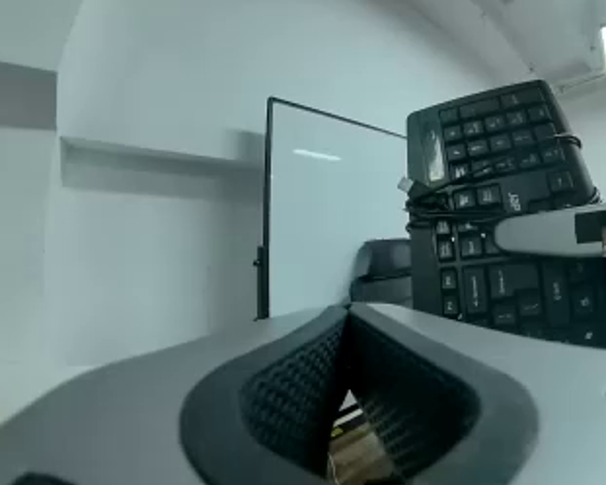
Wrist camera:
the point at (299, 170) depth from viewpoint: 111.2 centimetres
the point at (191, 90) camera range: 100.2 centimetres
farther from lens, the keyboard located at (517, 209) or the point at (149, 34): The point at (149, 34)
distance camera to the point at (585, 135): 300.6 centimetres
